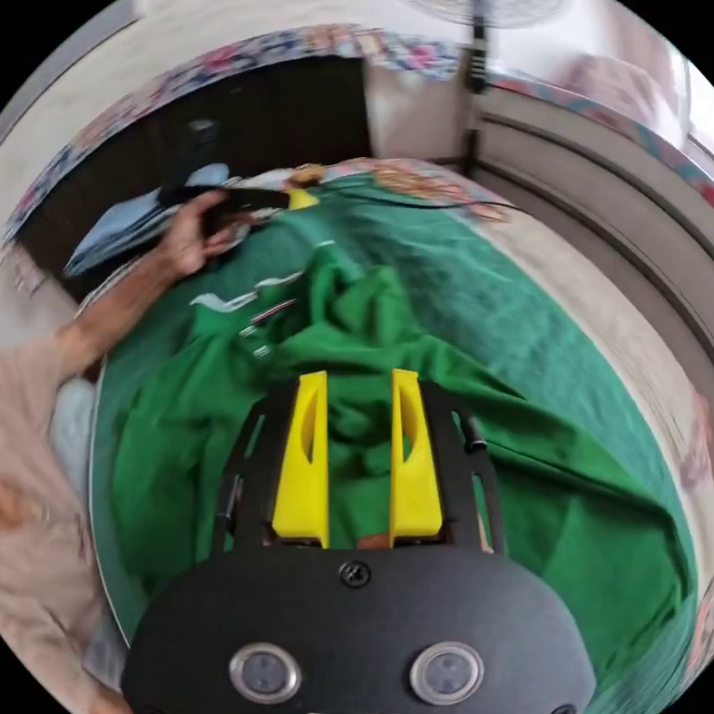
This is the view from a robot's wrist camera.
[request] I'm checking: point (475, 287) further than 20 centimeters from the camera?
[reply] yes
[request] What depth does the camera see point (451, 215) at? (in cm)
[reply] approximately 63.6 centimeters
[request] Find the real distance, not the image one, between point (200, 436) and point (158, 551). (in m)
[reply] approximately 0.213 meters
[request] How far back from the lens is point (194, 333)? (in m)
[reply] approximately 0.485 meters
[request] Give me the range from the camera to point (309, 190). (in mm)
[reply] approximately 857 millimeters
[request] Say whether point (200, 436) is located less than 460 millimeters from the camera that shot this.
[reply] yes
